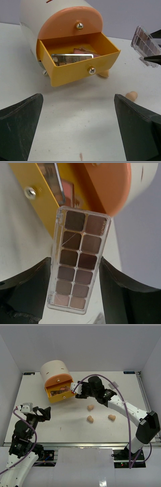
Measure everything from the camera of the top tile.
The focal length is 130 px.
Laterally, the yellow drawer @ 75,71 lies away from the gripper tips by 0.6 inches to the left.
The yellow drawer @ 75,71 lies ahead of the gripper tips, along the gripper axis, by 6.3 inches.
